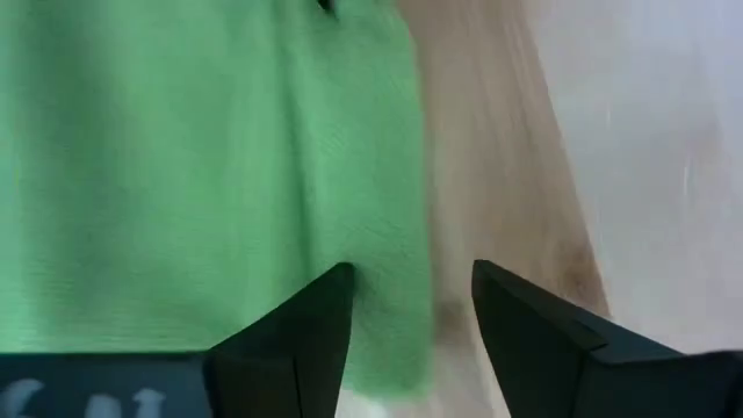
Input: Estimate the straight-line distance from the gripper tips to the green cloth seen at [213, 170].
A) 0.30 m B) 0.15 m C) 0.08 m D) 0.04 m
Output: C)
